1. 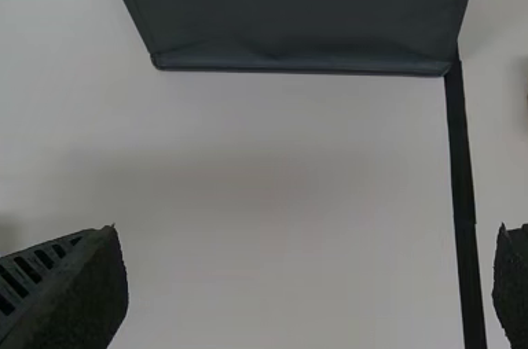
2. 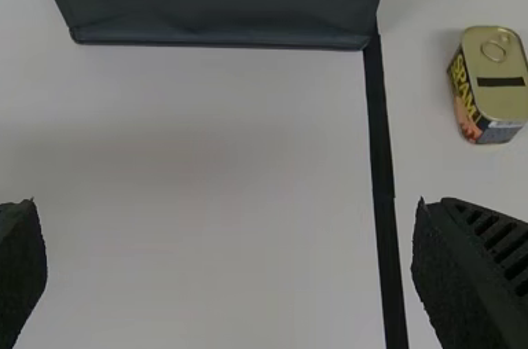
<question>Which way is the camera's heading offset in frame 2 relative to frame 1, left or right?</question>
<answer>right</answer>
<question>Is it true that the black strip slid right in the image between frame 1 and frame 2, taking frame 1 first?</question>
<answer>no</answer>
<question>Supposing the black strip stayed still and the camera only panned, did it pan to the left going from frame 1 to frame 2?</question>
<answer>no</answer>
